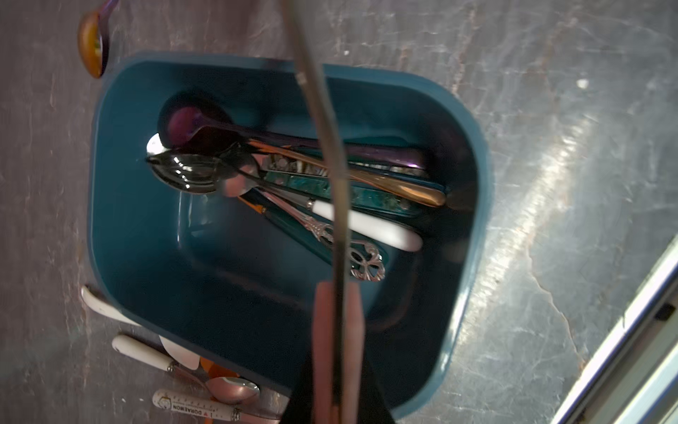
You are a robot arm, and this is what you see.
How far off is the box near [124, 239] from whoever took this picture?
Somewhere near 18.5 centimetres.
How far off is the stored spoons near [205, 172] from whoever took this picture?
Somewhere near 18.2 centimetres.
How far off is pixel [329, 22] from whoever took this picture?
Somewhere near 17.9 centimetres.
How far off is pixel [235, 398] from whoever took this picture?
Somewhere near 21.7 centimetres.
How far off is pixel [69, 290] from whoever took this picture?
Somewhere near 28.7 centimetres.
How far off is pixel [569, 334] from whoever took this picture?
Somewhere near 15.1 centimetres.
